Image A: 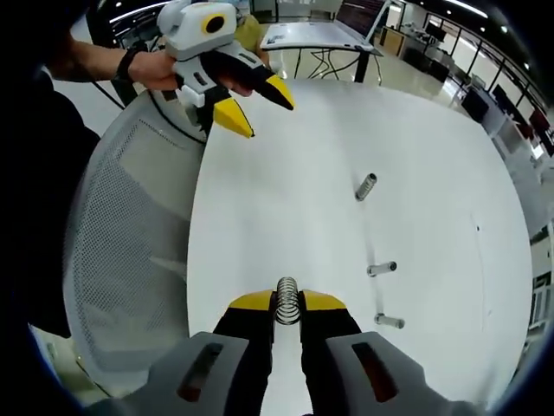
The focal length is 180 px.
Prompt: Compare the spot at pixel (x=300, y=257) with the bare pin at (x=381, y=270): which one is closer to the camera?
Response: the bare pin at (x=381, y=270)

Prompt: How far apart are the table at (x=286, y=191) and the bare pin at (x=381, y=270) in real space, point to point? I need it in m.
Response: 0.176 m

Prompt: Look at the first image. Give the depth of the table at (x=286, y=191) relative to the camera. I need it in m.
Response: 0.280 m

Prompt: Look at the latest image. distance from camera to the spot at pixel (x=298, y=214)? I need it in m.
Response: 0.265 m

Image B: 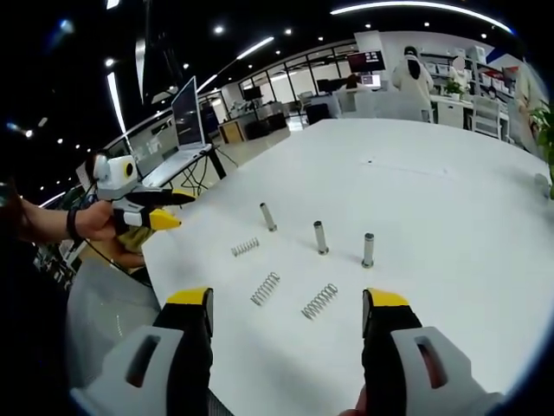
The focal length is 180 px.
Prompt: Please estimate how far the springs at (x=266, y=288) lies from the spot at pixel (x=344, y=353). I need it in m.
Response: 0.143 m

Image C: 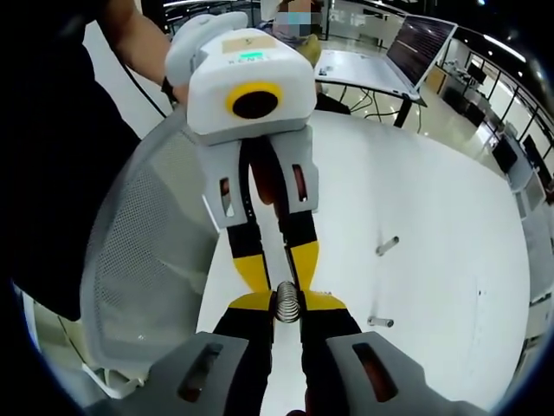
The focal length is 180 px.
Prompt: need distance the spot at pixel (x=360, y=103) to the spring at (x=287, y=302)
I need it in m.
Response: 2.328 m

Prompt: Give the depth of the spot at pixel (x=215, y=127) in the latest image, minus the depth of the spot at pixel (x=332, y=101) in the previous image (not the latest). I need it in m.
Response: -3.672 m

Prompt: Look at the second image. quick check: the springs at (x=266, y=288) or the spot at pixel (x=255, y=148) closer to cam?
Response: the springs at (x=266, y=288)

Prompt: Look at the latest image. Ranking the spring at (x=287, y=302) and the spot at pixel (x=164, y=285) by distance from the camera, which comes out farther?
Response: the spot at pixel (x=164, y=285)

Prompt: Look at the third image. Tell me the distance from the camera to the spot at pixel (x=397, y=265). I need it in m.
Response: 0.264 m

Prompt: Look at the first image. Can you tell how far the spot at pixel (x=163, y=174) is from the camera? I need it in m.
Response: 0.285 m

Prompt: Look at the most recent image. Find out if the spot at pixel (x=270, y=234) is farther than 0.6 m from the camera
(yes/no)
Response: no

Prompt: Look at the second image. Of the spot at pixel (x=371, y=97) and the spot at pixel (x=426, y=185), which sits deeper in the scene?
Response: the spot at pixel (x=371, y=97)

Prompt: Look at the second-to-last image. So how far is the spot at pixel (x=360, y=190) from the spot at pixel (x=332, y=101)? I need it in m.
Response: 4.404 m

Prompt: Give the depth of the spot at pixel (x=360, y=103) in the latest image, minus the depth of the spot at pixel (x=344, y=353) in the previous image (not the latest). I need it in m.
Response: 1.624 m

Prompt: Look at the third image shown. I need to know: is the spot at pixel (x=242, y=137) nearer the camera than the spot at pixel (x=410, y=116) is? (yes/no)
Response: yes

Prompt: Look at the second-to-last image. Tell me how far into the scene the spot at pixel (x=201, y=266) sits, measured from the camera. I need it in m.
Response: 0.322 m

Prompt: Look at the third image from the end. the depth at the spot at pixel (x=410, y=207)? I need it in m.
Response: 0.266 m

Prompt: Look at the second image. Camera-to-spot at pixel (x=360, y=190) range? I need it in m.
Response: 0.373 m

